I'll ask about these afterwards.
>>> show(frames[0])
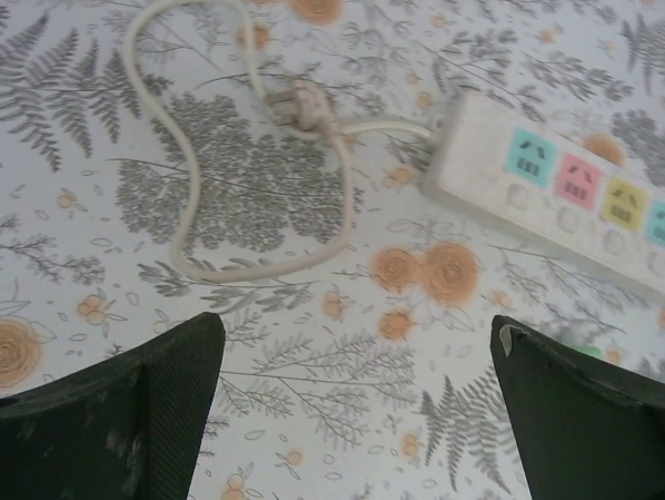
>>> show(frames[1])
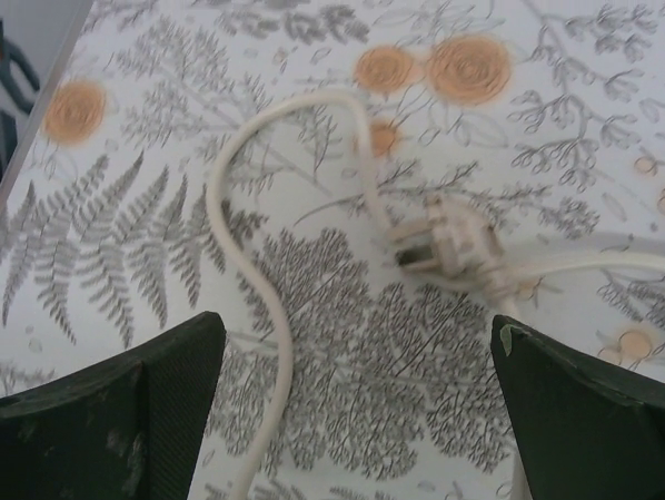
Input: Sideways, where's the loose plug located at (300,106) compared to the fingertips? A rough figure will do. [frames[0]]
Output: 36 millimeters to the left.
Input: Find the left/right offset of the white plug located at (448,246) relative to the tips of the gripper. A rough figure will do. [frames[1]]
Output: 35 millimeters to the right.
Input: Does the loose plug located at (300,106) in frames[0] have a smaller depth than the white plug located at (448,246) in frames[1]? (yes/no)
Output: No.
